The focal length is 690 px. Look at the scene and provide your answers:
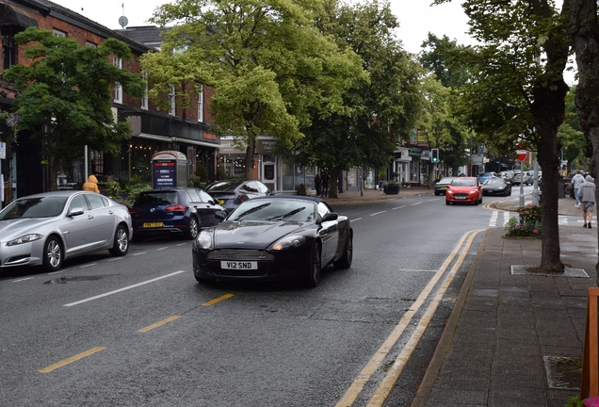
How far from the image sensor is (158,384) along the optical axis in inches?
218

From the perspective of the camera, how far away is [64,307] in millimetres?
9016

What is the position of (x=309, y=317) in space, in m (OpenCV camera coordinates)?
(0.12, 1.37, 8.34)

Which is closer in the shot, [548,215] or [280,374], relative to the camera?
[280,374]

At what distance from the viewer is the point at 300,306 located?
9000 millimetres

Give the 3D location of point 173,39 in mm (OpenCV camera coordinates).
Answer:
(-5926, -7746, 32594)

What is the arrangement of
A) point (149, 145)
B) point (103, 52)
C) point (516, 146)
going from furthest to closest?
point (149, 145), point (103, 52), point (516, 146)

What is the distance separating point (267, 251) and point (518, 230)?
10677mm

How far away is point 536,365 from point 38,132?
17.6 metres

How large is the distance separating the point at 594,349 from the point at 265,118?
30.0 meters

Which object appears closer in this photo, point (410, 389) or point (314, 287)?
point (410, 389)

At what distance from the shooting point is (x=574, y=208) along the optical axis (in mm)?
34312

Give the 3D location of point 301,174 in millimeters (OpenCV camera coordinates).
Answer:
(189, -2305, 55500)

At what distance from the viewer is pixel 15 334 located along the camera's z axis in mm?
7383

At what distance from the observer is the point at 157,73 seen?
30578 millimetres

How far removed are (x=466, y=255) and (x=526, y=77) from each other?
516 cm

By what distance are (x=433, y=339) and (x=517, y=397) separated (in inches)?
94.6

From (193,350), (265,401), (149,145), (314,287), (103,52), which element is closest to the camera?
(265,401)

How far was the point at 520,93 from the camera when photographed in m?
11.7

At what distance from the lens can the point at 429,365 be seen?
6.00m

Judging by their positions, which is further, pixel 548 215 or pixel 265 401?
pixel 548 215

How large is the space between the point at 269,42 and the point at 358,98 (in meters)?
9.67

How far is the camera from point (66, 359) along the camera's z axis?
6.30m
